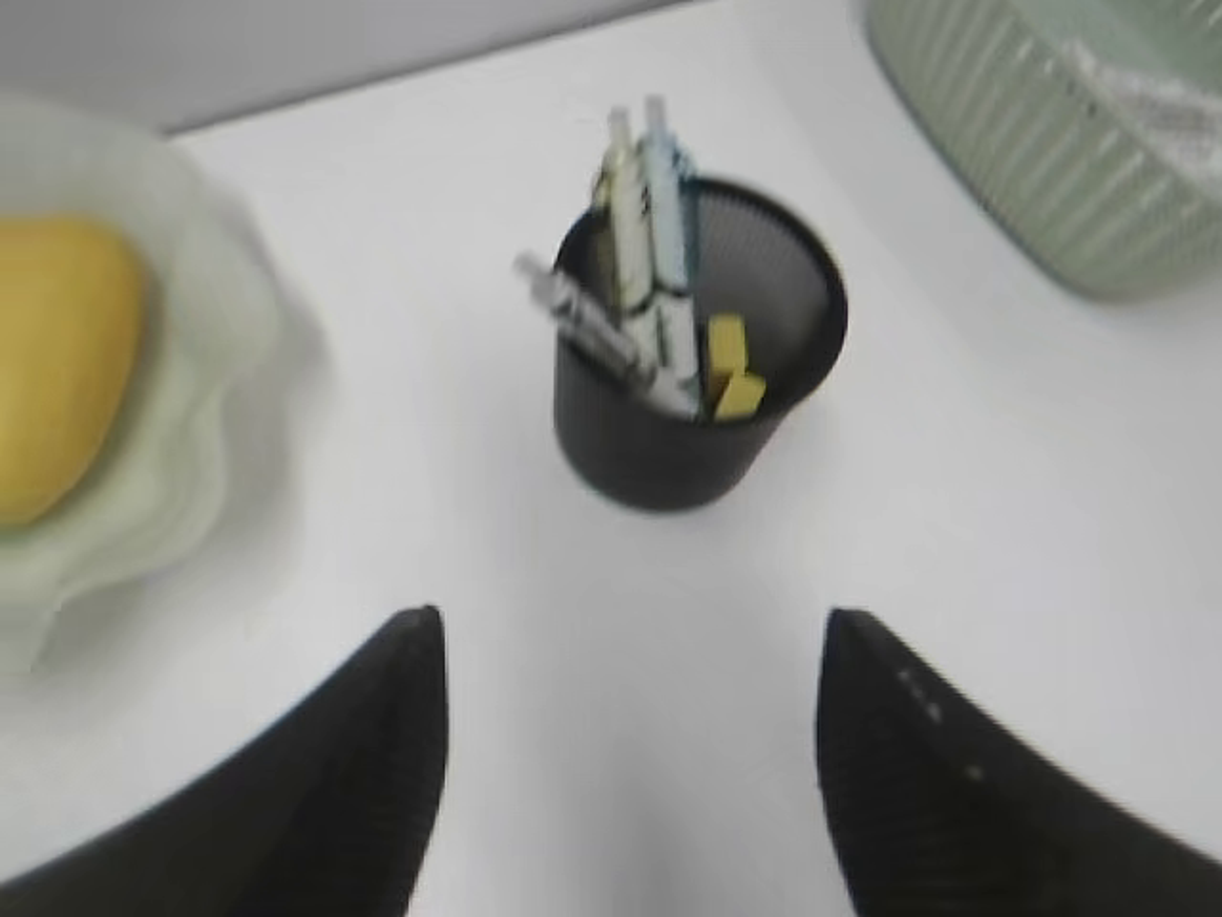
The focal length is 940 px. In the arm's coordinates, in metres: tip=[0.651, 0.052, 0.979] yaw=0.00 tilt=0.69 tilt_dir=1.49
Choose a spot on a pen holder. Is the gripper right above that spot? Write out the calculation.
Pen holder: at (697, 344)
Spot straight below the gripper: (579, 707)
Offset right in the picture ≈ 0.038 m
Offset up in the picture ≈ 0.121 m
Picture right, in the arm's axes = (cos(yaw), sin(yaw)) = (cos(0.00), sin(0.00)) = (1.000, 0.000)
Picture up, in the arm's axes = (-sin(yaw), cos(yaw)) = (0.000, 1.000)
Move = offset right * picture right + offset up * picture up = 0.038 * (1.000, 0.000) + 0.121 * (0.000, 1.000) = (0.038, 0.121) m
New position = tip + move = (0.651, 0.052) + (0.038, 0.121) = (0.689, 0.173) m
Distance to move = sqrt(0.038^2 + 0.121^2) = 0.127 m
Lined up (within 0.02 m)? 0.127 >= 0.02, so no
